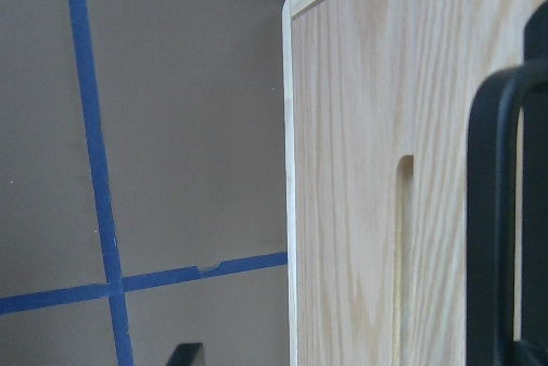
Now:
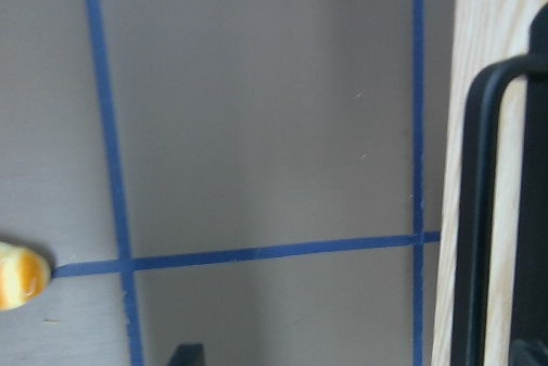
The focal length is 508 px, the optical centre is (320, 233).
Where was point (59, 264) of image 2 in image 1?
out of view
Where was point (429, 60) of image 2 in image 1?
[98, 49]
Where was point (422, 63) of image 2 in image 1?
[88, 53]
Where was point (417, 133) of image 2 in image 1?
[93, 147]
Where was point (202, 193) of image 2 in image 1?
out of view
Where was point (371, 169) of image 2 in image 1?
[26, 200]
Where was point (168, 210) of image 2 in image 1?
out of view
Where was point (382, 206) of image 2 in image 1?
[52, 249]
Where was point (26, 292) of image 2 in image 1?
out of view
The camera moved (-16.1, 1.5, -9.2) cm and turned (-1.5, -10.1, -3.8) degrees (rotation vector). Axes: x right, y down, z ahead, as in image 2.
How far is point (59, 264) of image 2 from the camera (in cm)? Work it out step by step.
Same point in image 1: out of view, so can't triangulate
Depth ≈ 37.4 cm
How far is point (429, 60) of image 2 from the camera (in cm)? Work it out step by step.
Same point in image 1: (98, 49)
Lens distortion: small
Without the rotation = (98, 49) rotated by (1.5, 10.1, 3.8) degrees = (209, 34)
Shift in x = 209 - 429 = -220 px
Pixels from centre = 209 - 320 = -111 px
Depth = (focal length × move right - pixels from centre × move ahead) / shift = (508 × (-16.1) - (-111) × (-9.2)) / (-220) = (-8178.8 - 1021.2) / (-220) = -9200 / (-220) = 41.8 cm
